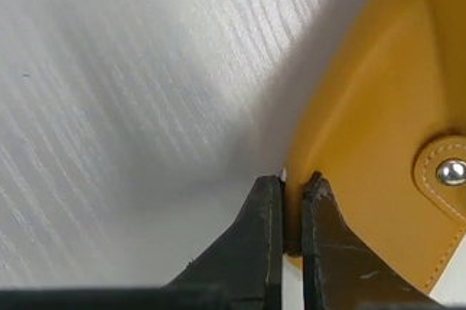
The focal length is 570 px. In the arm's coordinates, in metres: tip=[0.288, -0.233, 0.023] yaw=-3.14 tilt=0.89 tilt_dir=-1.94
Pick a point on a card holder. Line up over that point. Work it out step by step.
Card holder: pixel (416, 120)
Going straight down, the gripper lands at: (281, 186)
Offset right in the picture: about 0.035 m
Offset up in the picture: about 0.019 m
Picture right, in the arm's axes = (cos(yaw), sin(yaw)) = (cos(-3.14), sin(-3.14)) = (-1.000, -0.002)
Picture up, in the arm's axes = (-sin(yaw), cos(yaw)) = (0.002, -1.000)
Move = offset right * picture right + offset up * picture up = 0.035 * (-1.000, -0.002) + 0.019 * (0.002, -1.000) = (-0.035, -0.019) m
Goal = tip + move = (0.288, -0.233) + (-0.035, -0.019) = (0.253, -0.252) m
Distance to move = sqrt((-0.035)^2 + (-0.019)^2) = 0.040 m
Lined up to begin with (within 0.02 m)? 0.040 >= 0.02, so no
